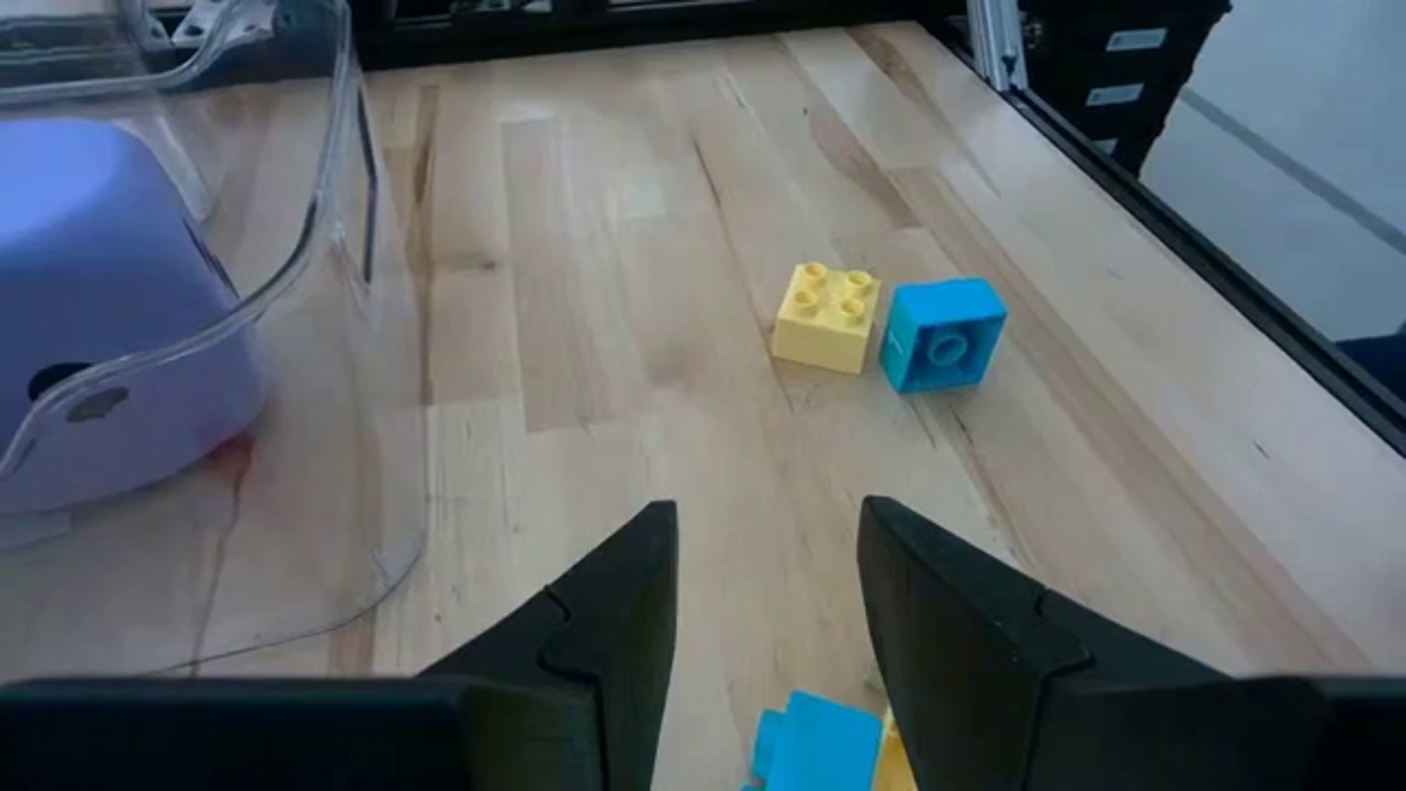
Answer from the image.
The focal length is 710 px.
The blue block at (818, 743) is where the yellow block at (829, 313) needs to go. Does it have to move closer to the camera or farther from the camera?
closer
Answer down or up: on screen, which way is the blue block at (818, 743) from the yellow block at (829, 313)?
down
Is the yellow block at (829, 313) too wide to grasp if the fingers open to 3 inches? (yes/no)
no
